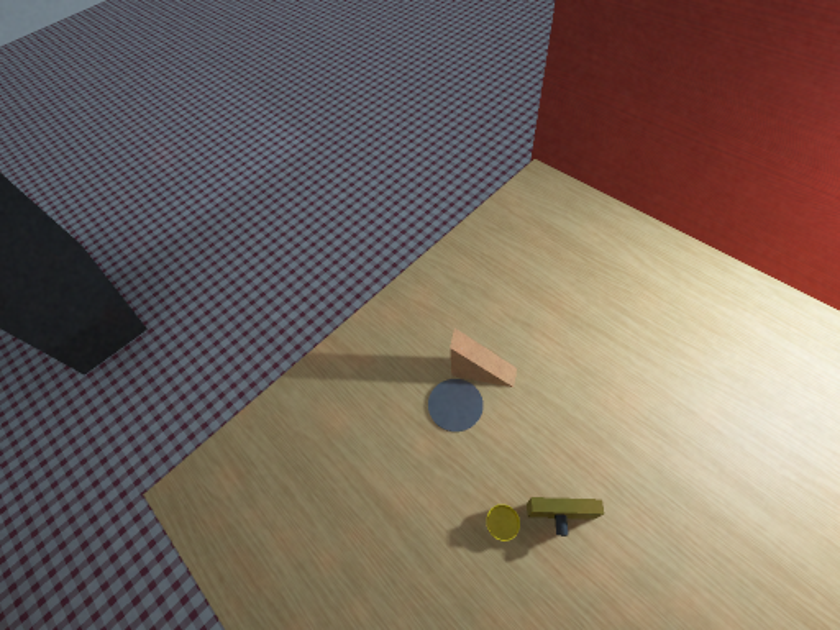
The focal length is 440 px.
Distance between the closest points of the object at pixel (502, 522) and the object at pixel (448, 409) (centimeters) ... 13.6
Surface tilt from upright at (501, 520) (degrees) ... 90
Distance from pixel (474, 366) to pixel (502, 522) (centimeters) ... 25.7
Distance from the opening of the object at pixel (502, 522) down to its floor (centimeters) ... 1.6
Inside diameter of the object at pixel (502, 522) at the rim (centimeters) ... 5.0
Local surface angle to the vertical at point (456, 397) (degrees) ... 90
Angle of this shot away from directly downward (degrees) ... 32
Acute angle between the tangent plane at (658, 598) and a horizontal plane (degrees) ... 0
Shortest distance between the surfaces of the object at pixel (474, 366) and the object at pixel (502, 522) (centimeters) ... 21.2
